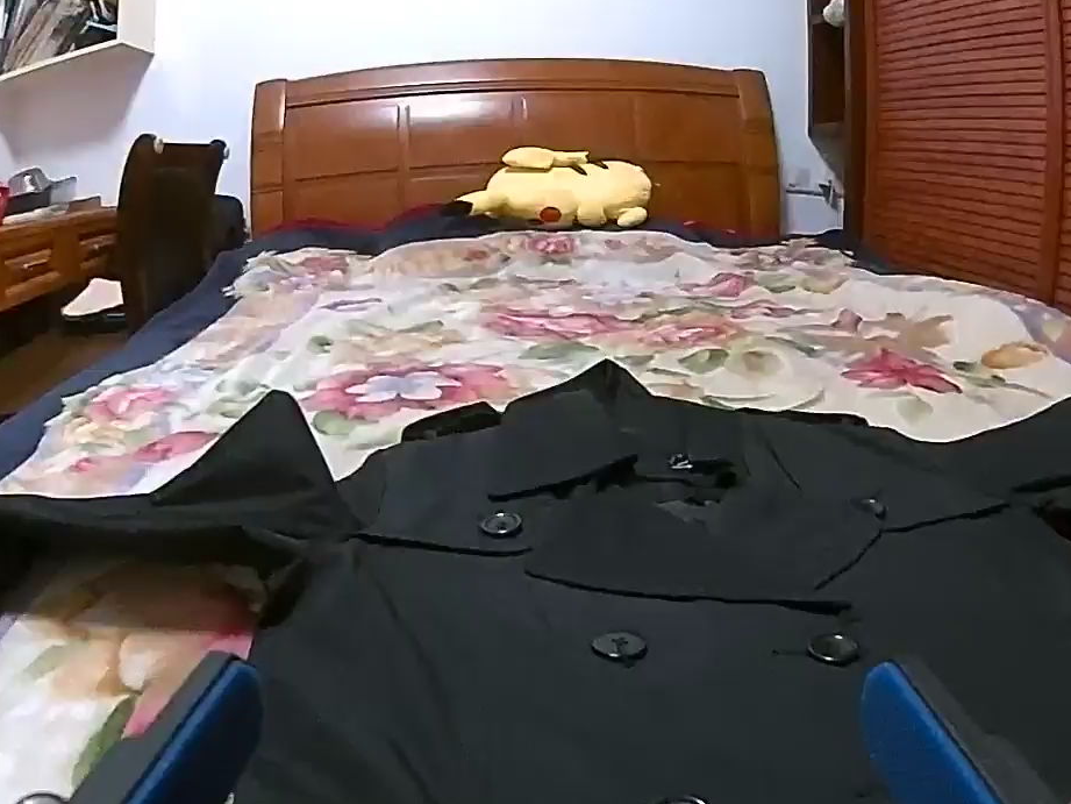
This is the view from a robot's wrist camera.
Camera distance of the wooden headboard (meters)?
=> approx. 1.76 m
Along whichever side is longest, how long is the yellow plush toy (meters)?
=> approx. 0.39 m
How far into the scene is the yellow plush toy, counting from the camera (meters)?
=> approx. 1.65 m
